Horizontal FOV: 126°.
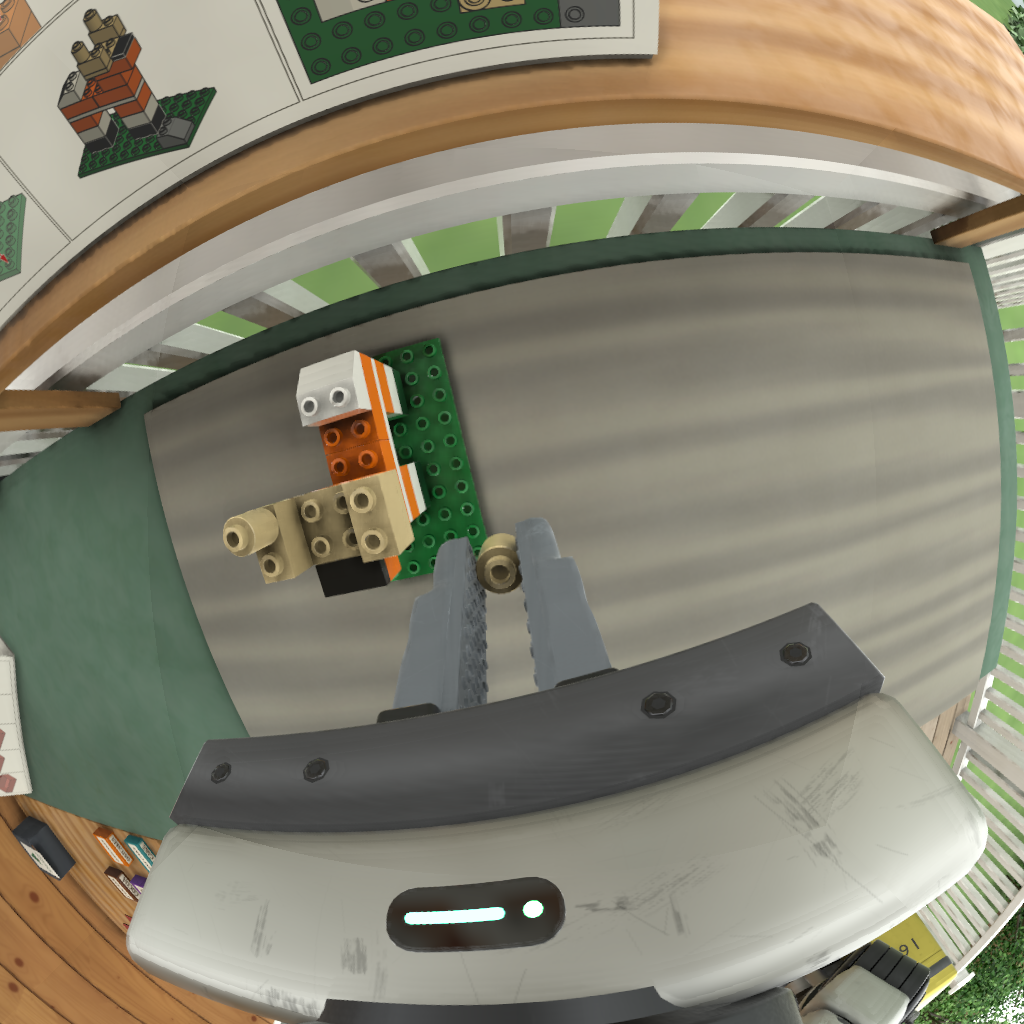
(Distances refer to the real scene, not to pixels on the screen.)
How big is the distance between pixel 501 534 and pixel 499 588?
24 millimetres

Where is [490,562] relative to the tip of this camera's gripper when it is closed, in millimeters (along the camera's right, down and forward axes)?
(-2, 1, -14)

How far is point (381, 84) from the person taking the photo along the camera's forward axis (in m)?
0.108

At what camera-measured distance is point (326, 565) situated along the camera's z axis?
19.5 centimetres

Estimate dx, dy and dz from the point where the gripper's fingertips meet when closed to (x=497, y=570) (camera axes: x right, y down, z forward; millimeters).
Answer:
(0, 4, -10)

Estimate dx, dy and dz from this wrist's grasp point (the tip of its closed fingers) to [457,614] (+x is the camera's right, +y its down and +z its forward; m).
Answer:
(-0.009, 0.011, -0.042)

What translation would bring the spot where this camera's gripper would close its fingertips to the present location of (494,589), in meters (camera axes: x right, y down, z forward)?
(-0.001, 0.010, -0.009)

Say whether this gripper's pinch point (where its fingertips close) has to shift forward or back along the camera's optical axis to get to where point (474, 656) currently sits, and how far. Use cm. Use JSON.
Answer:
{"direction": "back", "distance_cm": 4.3}

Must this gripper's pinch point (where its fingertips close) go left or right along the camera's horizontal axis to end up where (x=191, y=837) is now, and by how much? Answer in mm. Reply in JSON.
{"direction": "left", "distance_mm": 44}

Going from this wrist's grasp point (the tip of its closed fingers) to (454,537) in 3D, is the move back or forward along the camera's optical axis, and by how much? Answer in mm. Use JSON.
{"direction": "forward", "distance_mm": 170}

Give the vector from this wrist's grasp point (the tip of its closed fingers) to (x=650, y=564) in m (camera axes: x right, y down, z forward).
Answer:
(0.107, 0.025, 0.180)

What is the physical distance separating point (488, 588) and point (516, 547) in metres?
0.016

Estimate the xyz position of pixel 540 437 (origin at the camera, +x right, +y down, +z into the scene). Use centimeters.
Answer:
(2.0, -5.1, 31.7)

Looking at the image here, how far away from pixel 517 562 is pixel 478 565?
0.012m

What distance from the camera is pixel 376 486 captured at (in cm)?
16.9

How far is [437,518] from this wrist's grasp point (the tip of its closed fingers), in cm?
17.6

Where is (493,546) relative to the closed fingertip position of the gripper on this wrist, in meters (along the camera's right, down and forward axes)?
(-0.002, -0.003, -0.010)

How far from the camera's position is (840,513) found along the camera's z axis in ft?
1.062

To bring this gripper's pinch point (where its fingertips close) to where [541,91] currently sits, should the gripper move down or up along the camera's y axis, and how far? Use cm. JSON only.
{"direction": "up", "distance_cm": 16.1}

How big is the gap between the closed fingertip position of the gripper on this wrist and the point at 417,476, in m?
0.159
